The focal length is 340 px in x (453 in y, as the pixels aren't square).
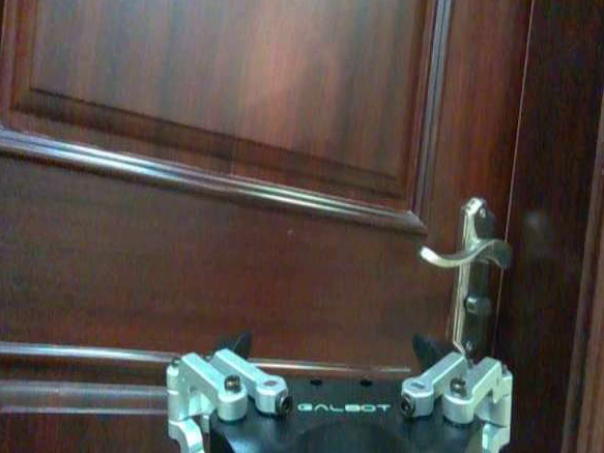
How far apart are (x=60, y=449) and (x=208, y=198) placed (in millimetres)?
218

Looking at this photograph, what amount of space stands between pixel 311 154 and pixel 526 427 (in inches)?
12.87

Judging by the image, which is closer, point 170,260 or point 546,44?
point 170,260

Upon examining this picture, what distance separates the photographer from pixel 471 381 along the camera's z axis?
129 millimetres

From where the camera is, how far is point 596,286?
311 mm

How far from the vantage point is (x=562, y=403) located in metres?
0.327

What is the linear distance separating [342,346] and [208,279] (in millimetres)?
154

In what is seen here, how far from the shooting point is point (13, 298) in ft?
0.985

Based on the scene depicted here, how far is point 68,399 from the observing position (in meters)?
0.314

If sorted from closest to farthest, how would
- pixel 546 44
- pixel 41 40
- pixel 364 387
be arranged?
pixel 364 387
pixel 41 40
pixel 546 44

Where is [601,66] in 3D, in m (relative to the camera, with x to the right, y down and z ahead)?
(0.305, -0.122, 0.326)

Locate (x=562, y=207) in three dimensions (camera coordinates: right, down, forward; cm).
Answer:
(28.0, -1.5, 34.5)

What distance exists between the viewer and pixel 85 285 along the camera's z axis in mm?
312

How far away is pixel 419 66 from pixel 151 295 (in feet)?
1.117

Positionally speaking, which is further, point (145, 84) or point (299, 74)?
point (299, 74)

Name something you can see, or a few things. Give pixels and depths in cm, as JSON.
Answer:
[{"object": "silver door handle", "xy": [467, 254], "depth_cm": 34.8}]

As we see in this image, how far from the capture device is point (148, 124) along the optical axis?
0.321 metres

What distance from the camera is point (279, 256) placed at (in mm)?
351
